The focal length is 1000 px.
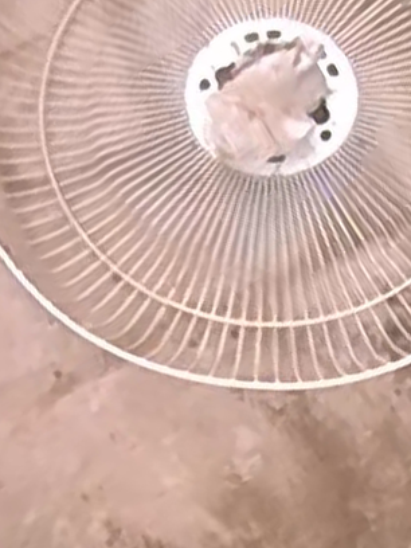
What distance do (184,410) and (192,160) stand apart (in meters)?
0.14

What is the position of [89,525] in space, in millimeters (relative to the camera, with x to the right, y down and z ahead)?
(-62, 135, 556)

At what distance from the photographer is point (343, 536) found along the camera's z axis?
548 mm

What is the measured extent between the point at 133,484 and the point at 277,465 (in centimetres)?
7.9

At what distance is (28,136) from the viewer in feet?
1.95

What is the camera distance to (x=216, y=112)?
1.833 ft

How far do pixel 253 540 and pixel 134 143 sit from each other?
23.5 cm

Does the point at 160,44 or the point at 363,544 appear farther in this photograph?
the point at 160,44

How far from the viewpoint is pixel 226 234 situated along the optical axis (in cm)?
57.4

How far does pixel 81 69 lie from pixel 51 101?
27 millimetres

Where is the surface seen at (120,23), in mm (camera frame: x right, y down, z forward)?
(-52, -154, 609)

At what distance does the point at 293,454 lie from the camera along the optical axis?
1.841 feet

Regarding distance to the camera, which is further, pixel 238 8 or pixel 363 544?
pixel 238 8

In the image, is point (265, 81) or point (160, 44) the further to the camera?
point (160, 44)

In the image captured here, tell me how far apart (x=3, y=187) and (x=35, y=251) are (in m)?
0.04

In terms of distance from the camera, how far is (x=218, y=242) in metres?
0.57

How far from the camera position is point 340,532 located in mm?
549

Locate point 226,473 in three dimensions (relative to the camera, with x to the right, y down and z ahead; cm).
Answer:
(1.2, 10.9, 55.8)

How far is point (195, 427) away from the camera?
563mm

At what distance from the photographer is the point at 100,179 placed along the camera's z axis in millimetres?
587

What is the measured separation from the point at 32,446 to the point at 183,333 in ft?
0.34
